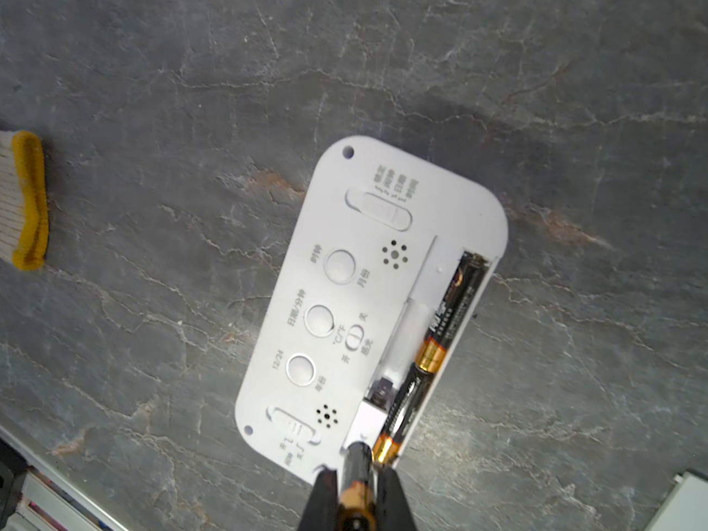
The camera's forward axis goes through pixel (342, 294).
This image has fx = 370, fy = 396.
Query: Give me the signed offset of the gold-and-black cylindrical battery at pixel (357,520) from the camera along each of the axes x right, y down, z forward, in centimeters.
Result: (0.2, 5.0, 8.3)
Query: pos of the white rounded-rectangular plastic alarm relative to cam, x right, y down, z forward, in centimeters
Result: (1.8, -1.8, 13.5)
